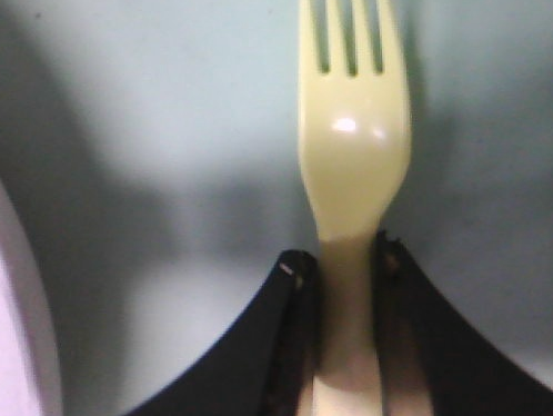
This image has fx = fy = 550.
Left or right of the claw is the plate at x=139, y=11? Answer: Left.
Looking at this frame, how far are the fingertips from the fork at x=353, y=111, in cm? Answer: About 3.8 centimetres.
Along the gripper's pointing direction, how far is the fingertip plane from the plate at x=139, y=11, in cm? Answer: About 2.7 centimetres.
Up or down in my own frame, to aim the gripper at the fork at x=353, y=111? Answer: Up.
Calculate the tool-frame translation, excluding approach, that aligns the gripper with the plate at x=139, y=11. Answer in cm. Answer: Left: 4.7 centimetres / up: 5.5 centimetres.
